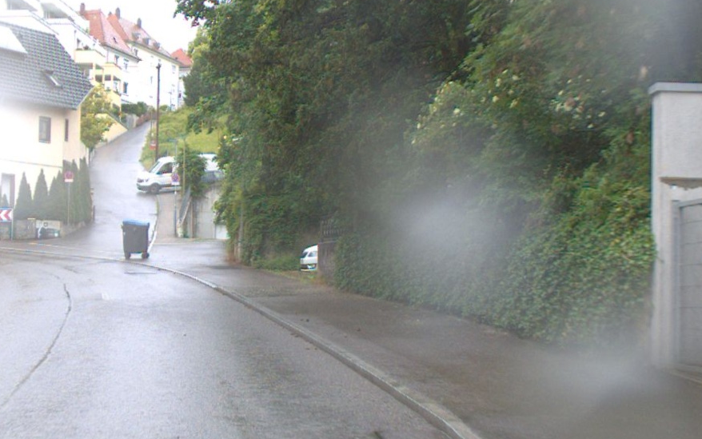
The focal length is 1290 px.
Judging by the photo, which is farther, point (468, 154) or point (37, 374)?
point (468, 154)

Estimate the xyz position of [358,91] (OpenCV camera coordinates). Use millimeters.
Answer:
(128, -2290, 24380)

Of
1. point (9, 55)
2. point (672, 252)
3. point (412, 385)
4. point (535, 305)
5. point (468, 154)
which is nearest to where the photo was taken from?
point (412, 385)

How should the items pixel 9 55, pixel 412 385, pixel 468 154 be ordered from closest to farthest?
pixel 412 385 → pixel 468 154 → pixel 9 55

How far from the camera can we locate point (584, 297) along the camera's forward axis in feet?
49.2

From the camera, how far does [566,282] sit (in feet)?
51.1

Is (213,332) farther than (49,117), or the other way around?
(49,117)

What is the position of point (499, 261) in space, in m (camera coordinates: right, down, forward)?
(2.13, 0.58, 18.78)

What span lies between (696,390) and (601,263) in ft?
9.90

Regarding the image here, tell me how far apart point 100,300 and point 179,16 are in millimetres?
17750

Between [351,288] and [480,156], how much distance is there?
25.0 feet

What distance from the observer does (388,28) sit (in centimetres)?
2770

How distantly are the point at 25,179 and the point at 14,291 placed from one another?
5.38 m

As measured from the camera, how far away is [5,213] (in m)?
63.7

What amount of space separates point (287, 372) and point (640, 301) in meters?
3.88

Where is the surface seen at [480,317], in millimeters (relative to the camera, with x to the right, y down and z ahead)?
(1970, 1419, 19920)

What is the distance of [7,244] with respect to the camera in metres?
63.8

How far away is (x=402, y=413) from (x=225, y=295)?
18.4m

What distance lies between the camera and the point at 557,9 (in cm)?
1467

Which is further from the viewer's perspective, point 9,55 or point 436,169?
point 9,55

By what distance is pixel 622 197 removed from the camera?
48.4 ft

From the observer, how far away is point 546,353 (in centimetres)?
1567

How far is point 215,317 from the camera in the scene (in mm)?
22700
